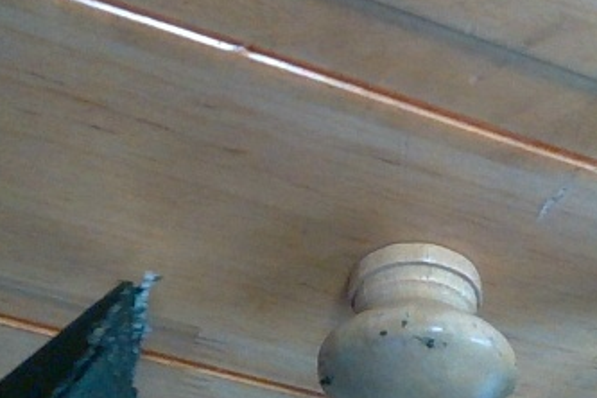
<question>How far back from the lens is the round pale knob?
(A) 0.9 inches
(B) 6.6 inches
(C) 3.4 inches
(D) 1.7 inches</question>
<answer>(C) 3.4 inches</answer>
